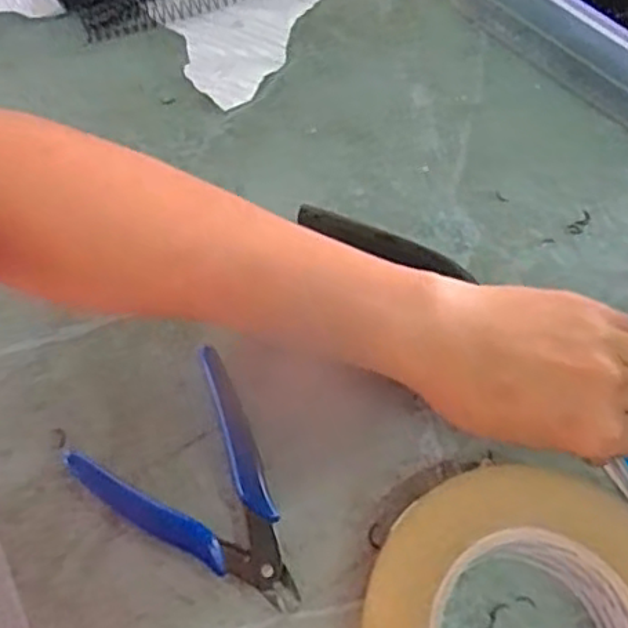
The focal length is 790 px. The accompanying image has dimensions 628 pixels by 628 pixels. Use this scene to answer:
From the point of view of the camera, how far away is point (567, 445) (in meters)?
0.317

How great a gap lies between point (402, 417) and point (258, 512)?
0.082m

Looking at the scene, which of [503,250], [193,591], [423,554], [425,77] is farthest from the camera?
[425,77]

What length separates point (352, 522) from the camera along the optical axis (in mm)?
376

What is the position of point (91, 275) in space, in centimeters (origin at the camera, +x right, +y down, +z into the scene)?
(-8.5, -1.5, 30.1)

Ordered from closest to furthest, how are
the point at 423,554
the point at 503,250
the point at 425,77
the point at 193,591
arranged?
the point at 423,554 < the point at 193,591 < the point at 503,250 < the point at 425,77

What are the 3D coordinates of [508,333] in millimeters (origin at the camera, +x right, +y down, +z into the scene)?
(77, 7, 315)

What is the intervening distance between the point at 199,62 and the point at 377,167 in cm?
14.4

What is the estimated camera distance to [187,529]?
37.6 centimetres

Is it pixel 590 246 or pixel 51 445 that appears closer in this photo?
pixel 51 445

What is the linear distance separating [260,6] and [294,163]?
0.144 metres

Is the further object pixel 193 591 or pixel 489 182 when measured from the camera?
pixel 489 182

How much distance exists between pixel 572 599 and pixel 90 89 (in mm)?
404

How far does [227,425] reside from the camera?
0.398 m

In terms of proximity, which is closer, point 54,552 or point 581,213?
point 54,552

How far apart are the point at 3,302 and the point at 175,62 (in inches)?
7.58

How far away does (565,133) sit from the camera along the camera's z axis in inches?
18.92

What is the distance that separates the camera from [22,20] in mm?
515

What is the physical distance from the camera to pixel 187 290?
30.7cm

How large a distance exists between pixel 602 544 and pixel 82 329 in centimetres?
26.9

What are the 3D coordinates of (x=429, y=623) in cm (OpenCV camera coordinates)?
(4.4, 11.4, 31.3)

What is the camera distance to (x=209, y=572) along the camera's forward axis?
369mm

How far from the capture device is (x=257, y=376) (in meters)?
0.408
